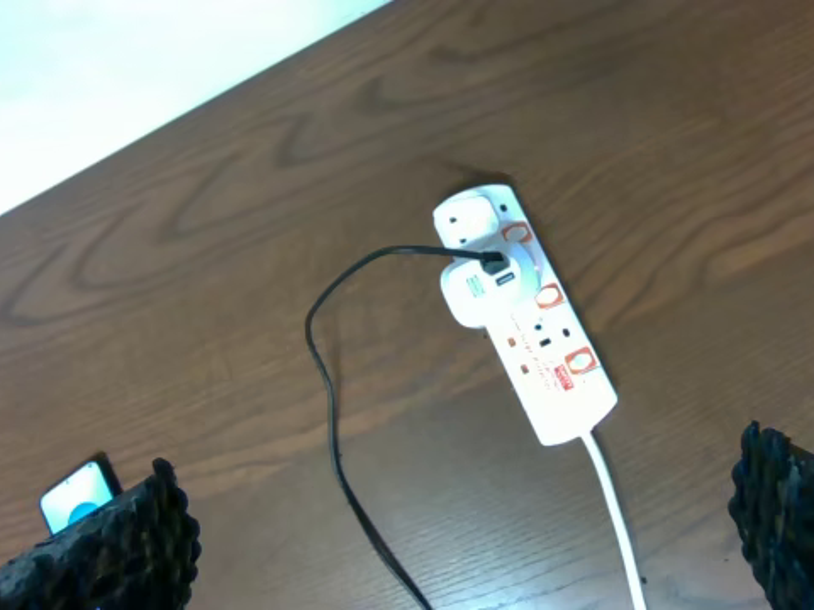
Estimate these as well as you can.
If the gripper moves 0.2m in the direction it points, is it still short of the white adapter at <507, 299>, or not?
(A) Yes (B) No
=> A
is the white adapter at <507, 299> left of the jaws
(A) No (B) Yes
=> A
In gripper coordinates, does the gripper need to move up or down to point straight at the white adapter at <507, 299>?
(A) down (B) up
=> A
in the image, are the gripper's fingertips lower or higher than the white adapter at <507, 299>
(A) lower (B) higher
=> A
